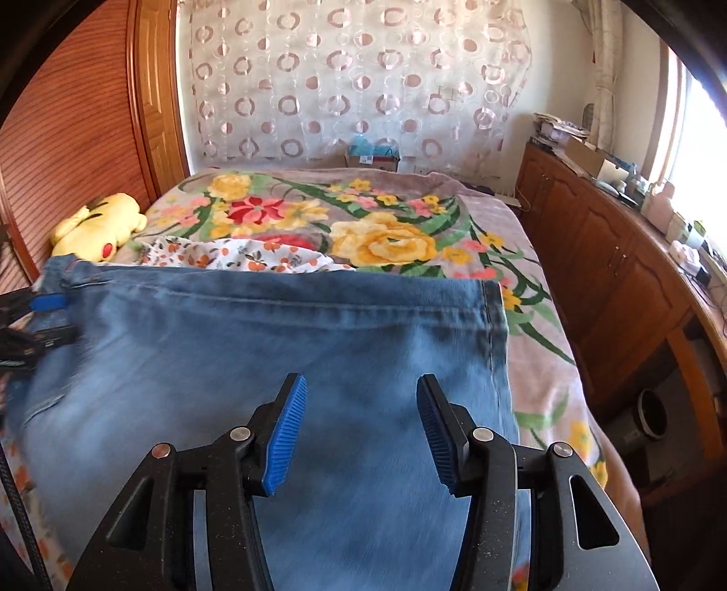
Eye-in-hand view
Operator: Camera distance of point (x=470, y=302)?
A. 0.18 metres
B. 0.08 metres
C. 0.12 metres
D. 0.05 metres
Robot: A
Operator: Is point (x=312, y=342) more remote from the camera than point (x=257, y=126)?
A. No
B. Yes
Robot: A
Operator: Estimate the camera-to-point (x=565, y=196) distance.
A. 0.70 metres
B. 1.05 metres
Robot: B
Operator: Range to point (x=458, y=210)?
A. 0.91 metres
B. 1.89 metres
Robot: A
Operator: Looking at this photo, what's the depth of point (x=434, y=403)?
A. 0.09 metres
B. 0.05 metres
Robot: A
